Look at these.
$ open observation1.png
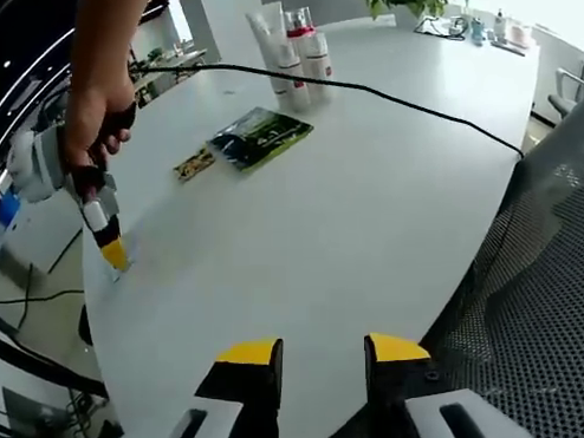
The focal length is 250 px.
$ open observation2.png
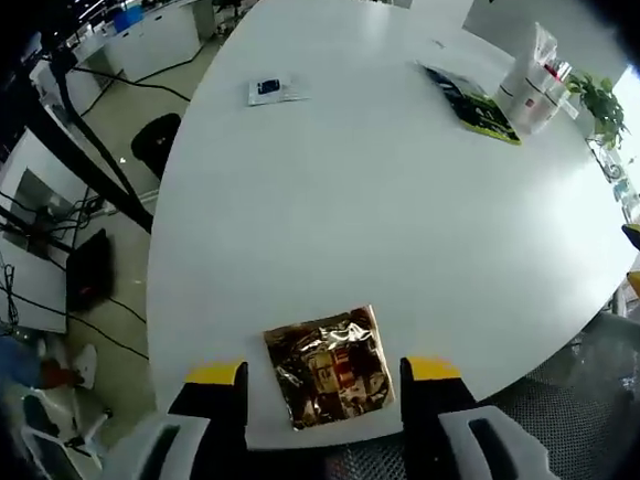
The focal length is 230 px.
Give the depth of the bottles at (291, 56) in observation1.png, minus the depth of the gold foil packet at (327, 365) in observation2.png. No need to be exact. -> 8 in
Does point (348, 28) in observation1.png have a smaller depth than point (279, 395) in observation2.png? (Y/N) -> N
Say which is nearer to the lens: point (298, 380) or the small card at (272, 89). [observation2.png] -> point (298, 380)
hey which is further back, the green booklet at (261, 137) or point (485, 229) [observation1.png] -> the green booklet at (261, 137)
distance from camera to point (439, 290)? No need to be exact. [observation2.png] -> 5 in
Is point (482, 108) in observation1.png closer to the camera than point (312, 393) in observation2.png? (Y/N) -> N
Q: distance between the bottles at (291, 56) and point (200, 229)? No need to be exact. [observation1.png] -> 10 in
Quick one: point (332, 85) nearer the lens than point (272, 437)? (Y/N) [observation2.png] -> N
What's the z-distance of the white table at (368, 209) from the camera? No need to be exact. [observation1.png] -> 9 in
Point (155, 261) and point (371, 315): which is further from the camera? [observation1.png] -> point (155, 261)
